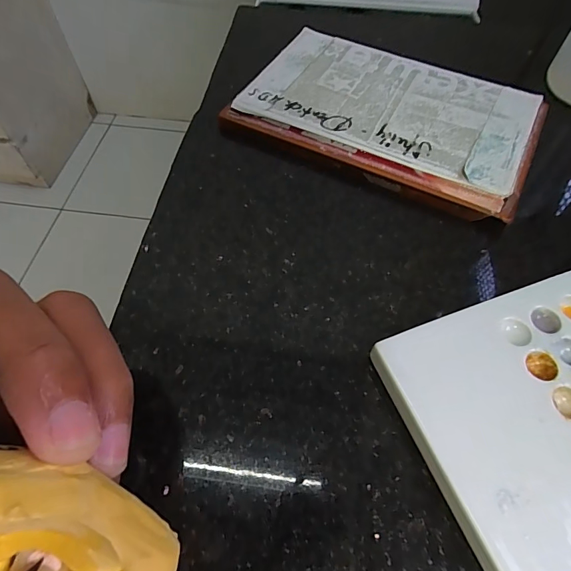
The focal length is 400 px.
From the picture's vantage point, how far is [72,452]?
8.3cm

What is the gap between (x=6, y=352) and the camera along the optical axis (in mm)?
83

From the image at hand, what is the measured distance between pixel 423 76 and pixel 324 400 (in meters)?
0.188

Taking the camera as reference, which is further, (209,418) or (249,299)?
(249,299)

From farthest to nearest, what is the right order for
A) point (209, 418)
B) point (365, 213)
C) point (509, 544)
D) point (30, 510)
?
point (365, 213), point (209, 418), point (509, 544), point (30, 510)

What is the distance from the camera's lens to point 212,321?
0.159 meters

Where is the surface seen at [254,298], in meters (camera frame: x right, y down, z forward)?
(-0.013, 0.005, 0.164)

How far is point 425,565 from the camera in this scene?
11.8 cm

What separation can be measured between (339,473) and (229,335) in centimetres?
6.3

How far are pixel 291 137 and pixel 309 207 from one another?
4.3 centimetres

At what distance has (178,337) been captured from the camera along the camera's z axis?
155 millimetres

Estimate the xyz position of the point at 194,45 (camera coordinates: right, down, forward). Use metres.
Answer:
(-0.290, -0.765, 1.267)

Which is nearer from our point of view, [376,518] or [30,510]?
[30,510]

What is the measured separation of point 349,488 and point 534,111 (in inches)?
8.14

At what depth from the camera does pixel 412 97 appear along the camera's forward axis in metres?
0.212

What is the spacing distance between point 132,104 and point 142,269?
1.634 meters

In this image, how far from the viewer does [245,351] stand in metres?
0.152

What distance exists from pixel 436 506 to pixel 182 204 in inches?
6.29

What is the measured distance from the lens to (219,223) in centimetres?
18.4

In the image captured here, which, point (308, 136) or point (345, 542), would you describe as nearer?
point (345, 542)

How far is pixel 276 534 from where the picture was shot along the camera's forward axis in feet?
0.400

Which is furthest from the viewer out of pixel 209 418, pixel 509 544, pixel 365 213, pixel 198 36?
pixel 198 36

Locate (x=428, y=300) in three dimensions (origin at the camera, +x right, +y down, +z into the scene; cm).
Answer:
(5.9, 0.6, 16.5)
